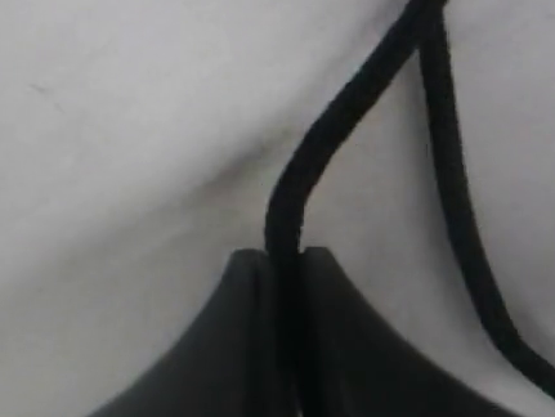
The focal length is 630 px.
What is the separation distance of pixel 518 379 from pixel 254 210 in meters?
0.079

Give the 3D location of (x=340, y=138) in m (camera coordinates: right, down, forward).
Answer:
(0.015, -0.016, 0.147)

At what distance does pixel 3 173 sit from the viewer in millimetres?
165

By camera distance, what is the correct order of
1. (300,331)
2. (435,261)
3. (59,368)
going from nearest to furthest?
(300,331) → (435,261) → (59,368)

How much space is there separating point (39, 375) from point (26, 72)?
85 mm

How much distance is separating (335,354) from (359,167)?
7.9 centimetres

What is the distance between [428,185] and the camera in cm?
15.2

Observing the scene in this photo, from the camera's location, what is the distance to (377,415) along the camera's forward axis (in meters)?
0.065

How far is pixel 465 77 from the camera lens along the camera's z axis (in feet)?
0.471

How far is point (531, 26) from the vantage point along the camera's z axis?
139mm

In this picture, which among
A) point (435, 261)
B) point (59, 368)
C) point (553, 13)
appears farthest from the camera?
point (59, 368)

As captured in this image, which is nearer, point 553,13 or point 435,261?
point 553,13

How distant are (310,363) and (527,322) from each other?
3.82 inches

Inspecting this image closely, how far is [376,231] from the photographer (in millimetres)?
157

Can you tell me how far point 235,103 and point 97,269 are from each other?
0.059 m

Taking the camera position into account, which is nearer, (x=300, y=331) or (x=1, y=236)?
(x=300, y=331)

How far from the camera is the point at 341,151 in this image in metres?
0.152

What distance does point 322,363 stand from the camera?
0.257 feet

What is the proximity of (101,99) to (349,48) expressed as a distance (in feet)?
0.205

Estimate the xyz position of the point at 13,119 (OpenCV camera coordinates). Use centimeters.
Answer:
(-6.7, -2.3, 16.1)

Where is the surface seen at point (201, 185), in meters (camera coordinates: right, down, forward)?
(-0.019, -0.006, 0.160)

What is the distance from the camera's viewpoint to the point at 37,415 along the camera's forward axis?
188mm

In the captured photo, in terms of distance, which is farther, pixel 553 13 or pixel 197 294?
pixel 197 294
